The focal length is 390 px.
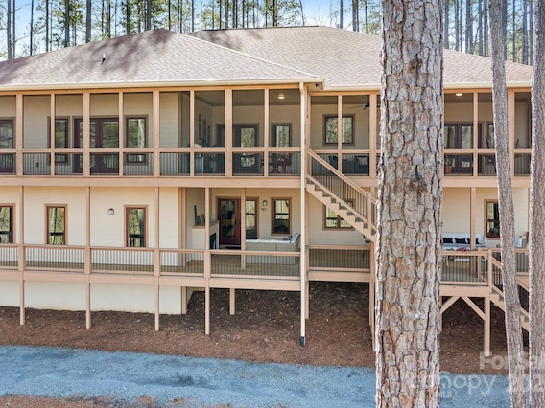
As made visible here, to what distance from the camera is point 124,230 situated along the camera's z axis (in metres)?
13.0

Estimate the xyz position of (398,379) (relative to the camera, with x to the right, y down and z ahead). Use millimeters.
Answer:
(900, 1257, 2762)

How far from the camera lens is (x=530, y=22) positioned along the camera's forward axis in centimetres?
3010

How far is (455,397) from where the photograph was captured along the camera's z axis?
28.8 feet

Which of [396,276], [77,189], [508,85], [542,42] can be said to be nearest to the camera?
[396,276]

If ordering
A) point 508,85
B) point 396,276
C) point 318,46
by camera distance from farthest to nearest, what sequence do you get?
point 318,46, point 508,85, point 396,276

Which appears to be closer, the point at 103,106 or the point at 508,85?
the point at 508,85

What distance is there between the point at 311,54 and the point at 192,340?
11.9 meters

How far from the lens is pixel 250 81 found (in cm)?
1095

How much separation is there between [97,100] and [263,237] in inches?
301

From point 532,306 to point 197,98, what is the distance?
1176cm

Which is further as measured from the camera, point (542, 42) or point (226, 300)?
point (226, 300)

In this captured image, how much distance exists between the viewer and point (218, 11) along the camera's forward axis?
3116 centimetres

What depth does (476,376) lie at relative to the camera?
9615 millimetres

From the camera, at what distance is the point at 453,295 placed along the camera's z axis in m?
10.5

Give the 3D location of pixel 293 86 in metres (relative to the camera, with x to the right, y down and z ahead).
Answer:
(0.59, -3.36, 11.04)

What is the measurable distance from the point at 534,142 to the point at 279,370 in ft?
25.4

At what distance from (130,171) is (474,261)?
1120cm

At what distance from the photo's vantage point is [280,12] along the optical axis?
29.6 meters

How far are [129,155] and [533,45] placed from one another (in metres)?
11.5

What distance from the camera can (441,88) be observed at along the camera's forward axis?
2.79 m

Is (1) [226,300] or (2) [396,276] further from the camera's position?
(1) [226,300]

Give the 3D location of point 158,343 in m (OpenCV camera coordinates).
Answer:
(-3.29, 4.04, 11.17)
